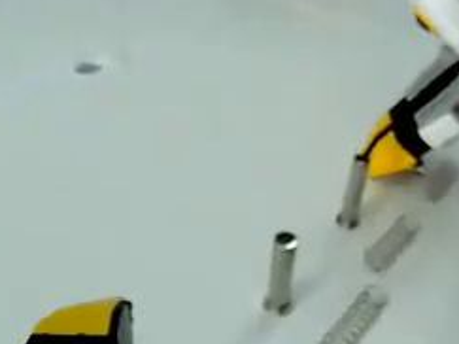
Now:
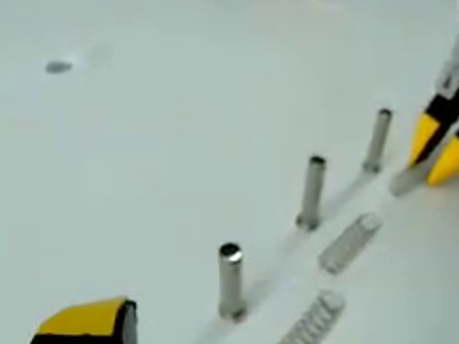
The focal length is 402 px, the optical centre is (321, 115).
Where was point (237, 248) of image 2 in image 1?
[292, 237]
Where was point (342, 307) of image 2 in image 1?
[387, 302]
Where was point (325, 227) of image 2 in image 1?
[365, 226]
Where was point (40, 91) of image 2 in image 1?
[65, 91]
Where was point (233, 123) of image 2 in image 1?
[268, 126]
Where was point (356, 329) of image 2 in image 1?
[400, 323]
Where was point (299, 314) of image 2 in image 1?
[345, 308]
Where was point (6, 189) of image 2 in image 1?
[36, 182]
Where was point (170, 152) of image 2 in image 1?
[207, 151]
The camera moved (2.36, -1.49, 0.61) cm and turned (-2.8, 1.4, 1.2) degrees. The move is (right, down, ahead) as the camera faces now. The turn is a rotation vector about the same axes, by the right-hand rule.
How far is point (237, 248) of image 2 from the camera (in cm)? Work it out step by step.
Same point in image 1: (292, 237)
Lens distortion: too large to triangulate
Depth by eye: about 18.4 cm
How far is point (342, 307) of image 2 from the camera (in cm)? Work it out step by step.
Same point in image 1: (387, 302)
Lens distortion: too large to triangulate
Depth by eye: about 22.4 cm
